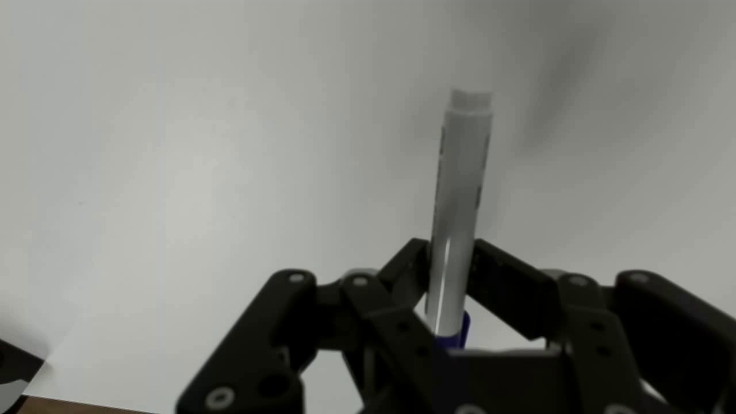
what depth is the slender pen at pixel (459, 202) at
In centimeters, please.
14.4 centimeters
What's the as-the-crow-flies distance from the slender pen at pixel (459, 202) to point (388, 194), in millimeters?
128 millimeters
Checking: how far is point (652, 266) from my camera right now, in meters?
0.306 meters
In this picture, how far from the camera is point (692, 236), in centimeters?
28.8 centimeters
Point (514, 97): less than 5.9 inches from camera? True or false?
False
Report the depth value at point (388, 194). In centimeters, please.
27.0 centimeters
